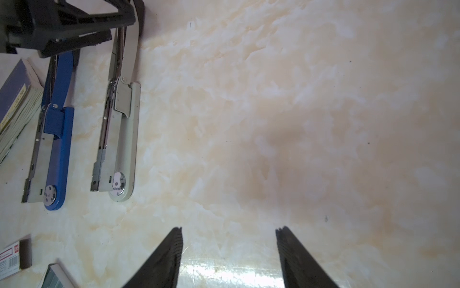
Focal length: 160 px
Operator: Sweeping the gripper from the image's left edge toward its right edge, which object does it meet first, the staples at (54, 276) or the grey stapler at (124, 124)?
Robot: the staples
Operator: Filling the blank in 'the grey stapler at (124, 124) is to the ___ of the staples at (54, 276)', which word makes it false, left or right?
Robot: left
Operator: Is the blue stapler at (58, 140) closest to the left or right edge of the photo?
Robot: left
